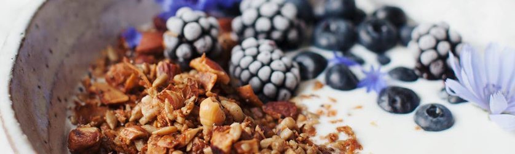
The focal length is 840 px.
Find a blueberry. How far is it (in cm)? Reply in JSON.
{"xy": [398, 100], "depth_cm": 26.0}
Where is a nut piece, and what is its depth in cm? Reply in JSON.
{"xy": [209, 68], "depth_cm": 25.6}
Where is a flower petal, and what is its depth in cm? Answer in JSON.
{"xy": [463, 93], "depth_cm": 25.3}
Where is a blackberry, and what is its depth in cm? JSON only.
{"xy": [264, 69], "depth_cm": 25.9}
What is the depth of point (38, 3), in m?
0.258
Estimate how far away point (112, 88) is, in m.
0.264
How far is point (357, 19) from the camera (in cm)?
30.2
